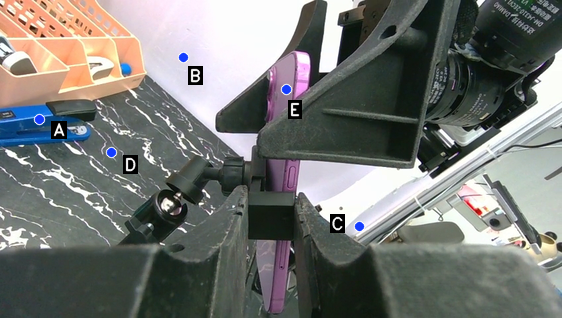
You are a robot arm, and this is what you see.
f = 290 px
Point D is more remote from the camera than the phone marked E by 33 cm.
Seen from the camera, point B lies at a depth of 73 cm.
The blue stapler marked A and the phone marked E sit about 39 cm from each other.
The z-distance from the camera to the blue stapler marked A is 38 cm.
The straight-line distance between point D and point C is 68 cm.
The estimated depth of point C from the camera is 85 cm.
